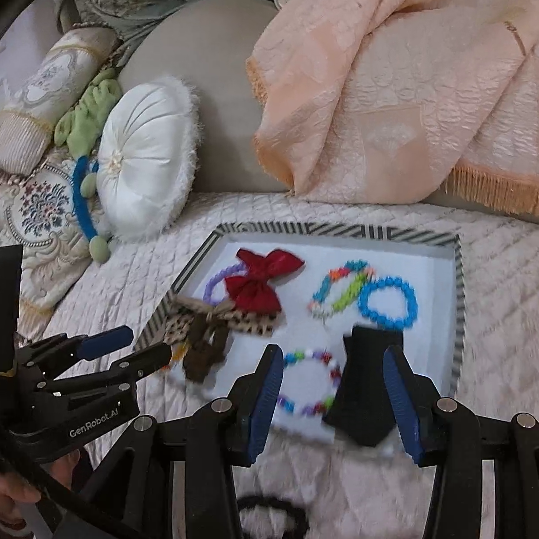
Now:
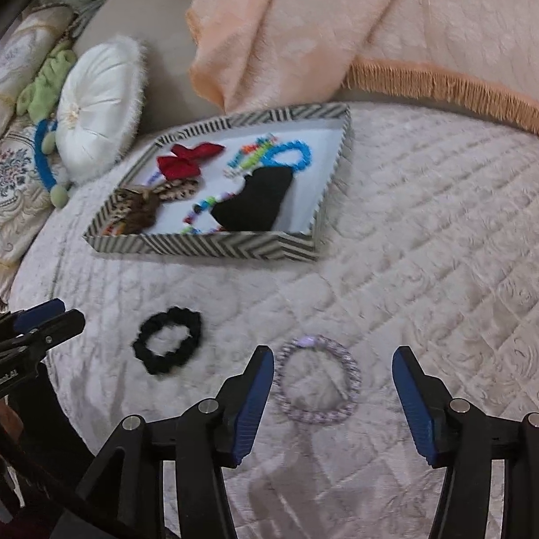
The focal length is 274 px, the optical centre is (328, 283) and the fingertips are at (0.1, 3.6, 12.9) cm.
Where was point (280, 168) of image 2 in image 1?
[386, 332]
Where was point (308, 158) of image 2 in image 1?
[415, 309]
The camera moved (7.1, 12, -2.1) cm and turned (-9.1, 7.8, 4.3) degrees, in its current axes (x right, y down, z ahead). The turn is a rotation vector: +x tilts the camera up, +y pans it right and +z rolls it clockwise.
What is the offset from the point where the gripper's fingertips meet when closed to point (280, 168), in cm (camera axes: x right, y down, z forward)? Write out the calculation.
Match in image 1: (386, 332)
Lens distortion: too large to triangulate
Depth ≈ 24.9 cm
Right of the camera ≈ -4.7 cm
Down from the camera ≈ -11.3 cm
From the fingertips = (right, down, depth) - fingertips = (-4.7, -11.3, 24.9) - (0.1, 3.6, 12.9) = (-4.8, -14.9, 12.0) cm
Would the fingertips close on that exact spot? no
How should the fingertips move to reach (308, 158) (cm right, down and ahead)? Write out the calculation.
Match in image 1: (415, 309)
Lens distortion: too large to triangulate
Depth ≈ 28.5 cm
Right of the camera ≈ -2.2 cm
Down from the camera ≈ -14.0 cm
From the fingertips = (right, down, depth) - fingertips = (-2.2, -14.0, 28.5) - (0.1, 3.6, 12.9) = (-2.3, -17.6, 15.6) cm
Would the fingertips close on that exact spot? no
